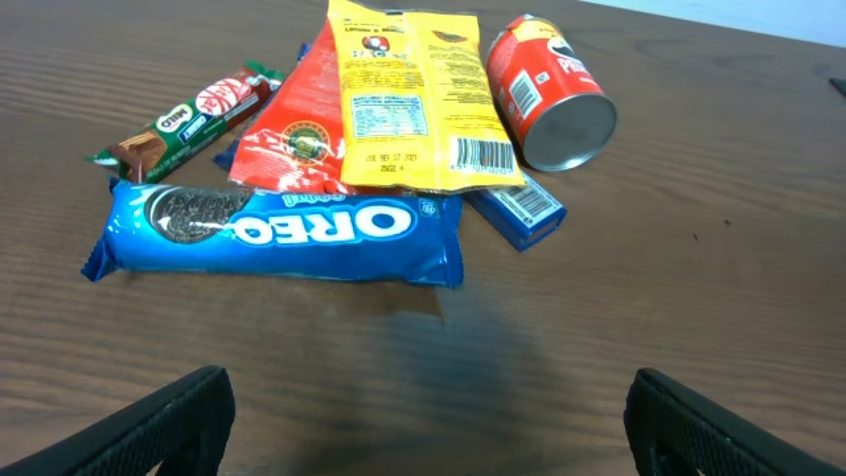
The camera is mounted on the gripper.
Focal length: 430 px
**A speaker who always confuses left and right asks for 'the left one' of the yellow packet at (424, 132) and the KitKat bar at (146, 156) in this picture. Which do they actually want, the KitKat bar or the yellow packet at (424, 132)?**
the yellow packet

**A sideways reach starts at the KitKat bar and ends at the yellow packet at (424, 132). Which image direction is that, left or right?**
right

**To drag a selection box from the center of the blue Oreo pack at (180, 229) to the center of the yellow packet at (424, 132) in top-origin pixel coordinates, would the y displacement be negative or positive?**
negative

